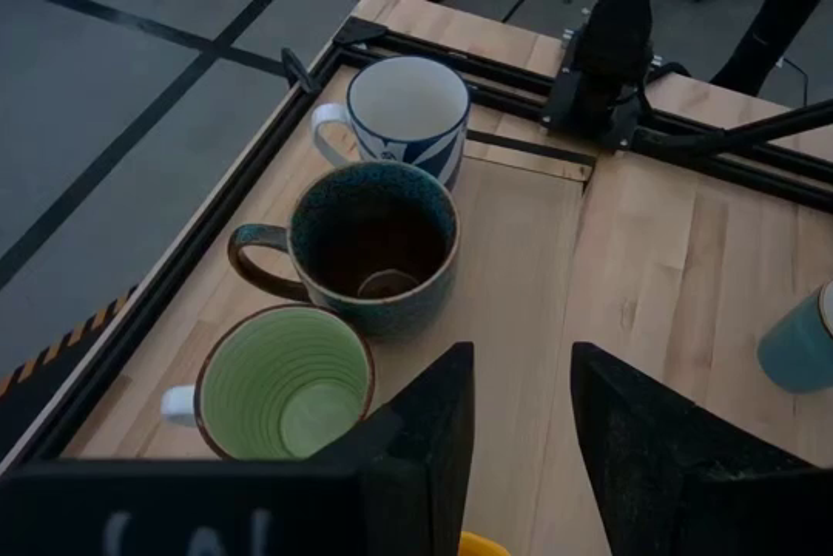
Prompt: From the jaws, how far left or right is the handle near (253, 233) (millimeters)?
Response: left: 144

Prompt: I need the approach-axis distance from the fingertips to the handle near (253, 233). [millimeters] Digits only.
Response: 182

